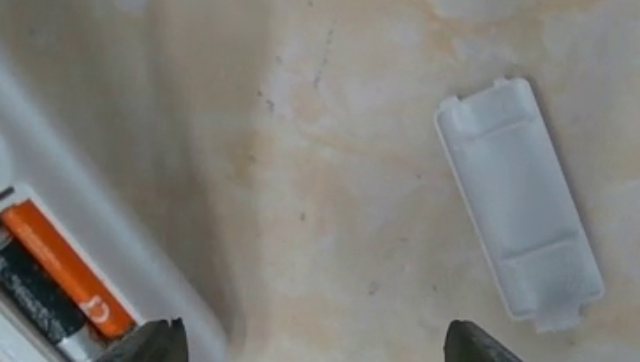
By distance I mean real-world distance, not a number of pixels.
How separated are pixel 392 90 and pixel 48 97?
0.344ft

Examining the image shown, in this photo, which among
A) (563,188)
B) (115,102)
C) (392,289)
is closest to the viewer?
(563,188)

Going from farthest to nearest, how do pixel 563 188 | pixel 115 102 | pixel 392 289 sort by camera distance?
1. pixel 115 102
2. pixel 392 289
3. pixel 563 188

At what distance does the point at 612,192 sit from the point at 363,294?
6.8 centimetres

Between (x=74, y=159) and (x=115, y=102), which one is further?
(x=115, y=102)

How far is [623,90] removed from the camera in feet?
0.559

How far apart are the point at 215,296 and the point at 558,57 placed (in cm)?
11.3

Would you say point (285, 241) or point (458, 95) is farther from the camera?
point (285, 241)

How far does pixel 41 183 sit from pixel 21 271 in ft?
0.074

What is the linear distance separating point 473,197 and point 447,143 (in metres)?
0.015

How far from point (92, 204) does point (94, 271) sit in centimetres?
1.6

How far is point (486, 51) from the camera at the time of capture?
0.590 ft

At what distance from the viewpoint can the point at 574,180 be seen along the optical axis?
177mm

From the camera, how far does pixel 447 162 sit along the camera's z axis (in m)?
0.187

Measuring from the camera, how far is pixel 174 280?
19.4cm

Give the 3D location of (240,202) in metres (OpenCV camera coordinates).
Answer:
(-0.022, 0.006, 0.209)

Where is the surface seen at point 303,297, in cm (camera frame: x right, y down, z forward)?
(-0.5, 3.2, 20.7)

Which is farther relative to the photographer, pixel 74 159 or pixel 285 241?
pixel 285 241

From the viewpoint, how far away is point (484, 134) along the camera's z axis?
0.597 ft

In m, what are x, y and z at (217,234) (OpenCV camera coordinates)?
(-0.029, 0.015, 0.214)

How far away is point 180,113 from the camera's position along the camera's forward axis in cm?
21.2

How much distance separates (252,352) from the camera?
21.6cm

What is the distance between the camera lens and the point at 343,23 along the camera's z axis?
0.191 metres
